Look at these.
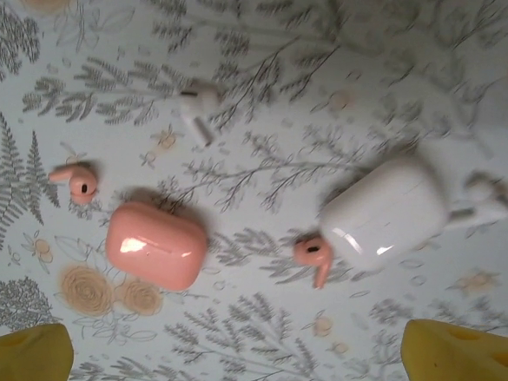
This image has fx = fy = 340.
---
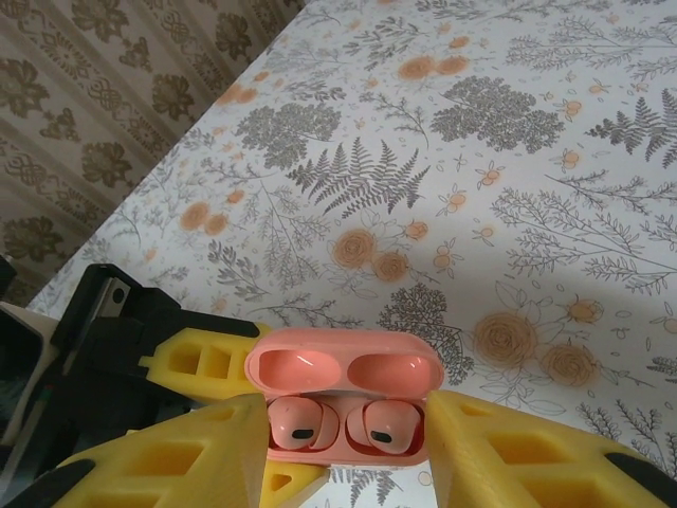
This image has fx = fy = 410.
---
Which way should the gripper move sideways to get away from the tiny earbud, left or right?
Right.
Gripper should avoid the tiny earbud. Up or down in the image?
Up.
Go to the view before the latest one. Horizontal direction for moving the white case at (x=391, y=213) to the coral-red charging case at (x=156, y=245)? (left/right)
Left.
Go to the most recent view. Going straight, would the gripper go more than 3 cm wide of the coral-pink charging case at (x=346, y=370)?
No.
